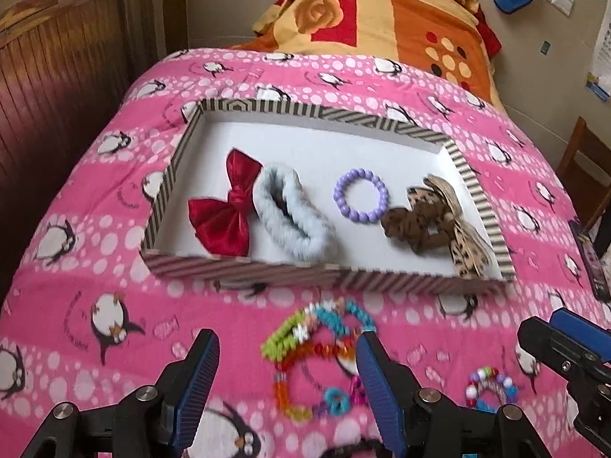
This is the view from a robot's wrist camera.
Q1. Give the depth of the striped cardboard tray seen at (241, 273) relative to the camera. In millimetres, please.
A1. The camera is 214 mm from the striped cardboard tray seen at (241, 273).

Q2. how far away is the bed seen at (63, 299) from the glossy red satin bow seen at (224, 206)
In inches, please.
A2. Estimated: 6 in.

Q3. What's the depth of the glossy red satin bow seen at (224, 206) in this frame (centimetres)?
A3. 24 cm from the camera.

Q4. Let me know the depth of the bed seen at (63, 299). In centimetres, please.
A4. It's about 20 cm away.

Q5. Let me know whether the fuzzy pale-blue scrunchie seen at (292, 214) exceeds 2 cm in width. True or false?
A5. True

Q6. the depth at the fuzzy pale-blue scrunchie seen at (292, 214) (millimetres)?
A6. Somewhere near 215 mm.

